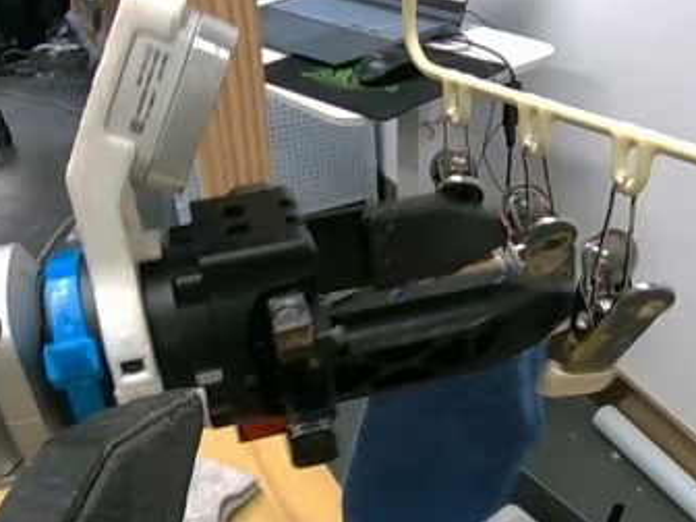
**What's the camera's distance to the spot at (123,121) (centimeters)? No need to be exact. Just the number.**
18

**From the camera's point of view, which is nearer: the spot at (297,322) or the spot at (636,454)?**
spot at (297,322)

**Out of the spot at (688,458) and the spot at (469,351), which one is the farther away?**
spot at (688,458)

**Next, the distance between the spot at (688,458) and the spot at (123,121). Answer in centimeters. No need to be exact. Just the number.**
120

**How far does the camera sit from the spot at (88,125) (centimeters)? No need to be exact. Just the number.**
18

